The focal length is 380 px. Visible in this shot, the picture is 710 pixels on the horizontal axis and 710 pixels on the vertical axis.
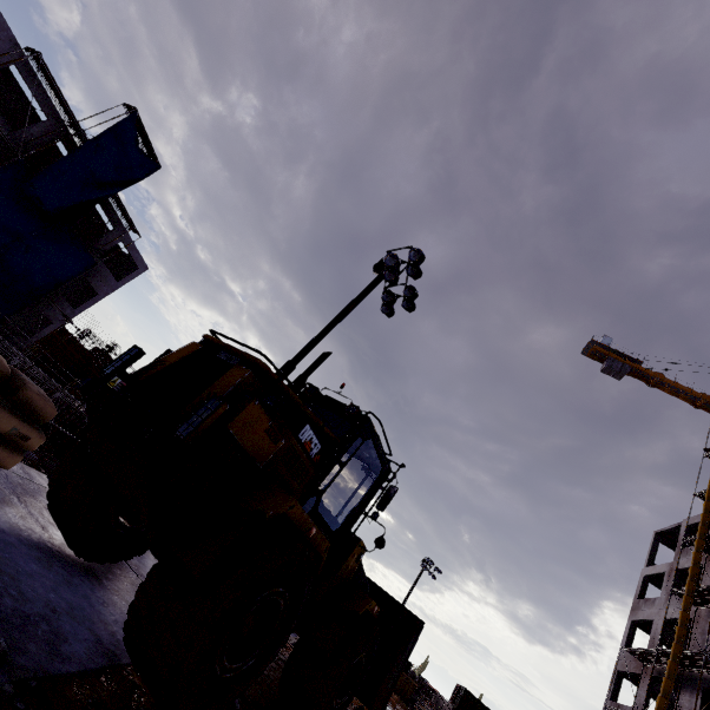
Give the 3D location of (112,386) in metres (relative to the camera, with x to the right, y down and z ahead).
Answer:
(-2.84, 0.37, 4.36)

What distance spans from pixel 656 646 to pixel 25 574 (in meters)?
35.8

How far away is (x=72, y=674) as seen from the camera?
3.02m

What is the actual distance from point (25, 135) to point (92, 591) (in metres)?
30.3

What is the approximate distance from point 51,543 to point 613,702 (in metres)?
39.5

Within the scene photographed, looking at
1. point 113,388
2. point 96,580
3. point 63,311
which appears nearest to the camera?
point 113,388

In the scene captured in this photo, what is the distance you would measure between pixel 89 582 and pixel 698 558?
33.8 metres

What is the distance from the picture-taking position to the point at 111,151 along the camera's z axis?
25666 millimetres

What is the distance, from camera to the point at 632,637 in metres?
30.5

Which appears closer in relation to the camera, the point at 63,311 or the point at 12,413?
the point at 12,413

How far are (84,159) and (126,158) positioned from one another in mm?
2806

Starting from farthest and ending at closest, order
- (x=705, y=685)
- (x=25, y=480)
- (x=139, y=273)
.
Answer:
(x=139, y=273)
(x=705, y=685)
(x=25, y=480)

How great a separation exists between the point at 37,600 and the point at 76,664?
772mm

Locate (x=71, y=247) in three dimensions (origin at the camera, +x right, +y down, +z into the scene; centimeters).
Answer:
(-2015, -762, 2661)

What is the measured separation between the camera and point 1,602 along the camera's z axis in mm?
3065

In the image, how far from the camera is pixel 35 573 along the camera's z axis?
12.6ft

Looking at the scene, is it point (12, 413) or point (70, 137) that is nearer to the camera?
point (12, 413)

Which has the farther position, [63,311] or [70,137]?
[63,311]

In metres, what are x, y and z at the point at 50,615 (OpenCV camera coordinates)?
(-2.85, 2.43, 3.43)

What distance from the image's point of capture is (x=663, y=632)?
2512 cm

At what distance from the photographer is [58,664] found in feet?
9.71

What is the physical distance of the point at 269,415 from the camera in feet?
15.3

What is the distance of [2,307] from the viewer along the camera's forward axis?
2491 cm
